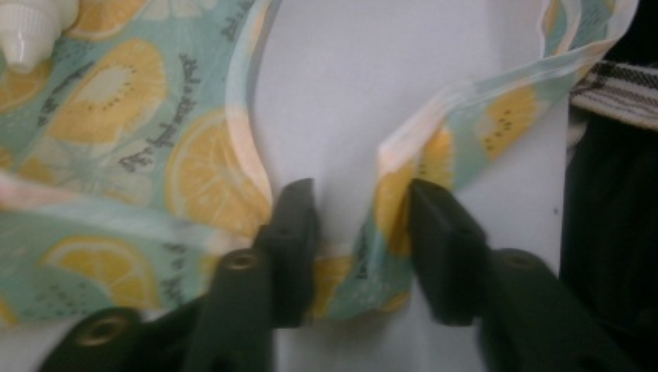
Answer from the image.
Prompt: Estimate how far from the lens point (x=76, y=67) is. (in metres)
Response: 0.13 metres.

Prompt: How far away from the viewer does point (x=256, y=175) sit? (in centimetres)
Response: 11 centimetres.

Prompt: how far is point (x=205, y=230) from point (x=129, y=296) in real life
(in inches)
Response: 1 inch.

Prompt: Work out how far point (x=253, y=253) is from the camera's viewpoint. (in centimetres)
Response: 7 centimetres.

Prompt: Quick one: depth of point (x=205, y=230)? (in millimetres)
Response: 106 millimetres.

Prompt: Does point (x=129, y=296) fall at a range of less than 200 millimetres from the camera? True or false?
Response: True.

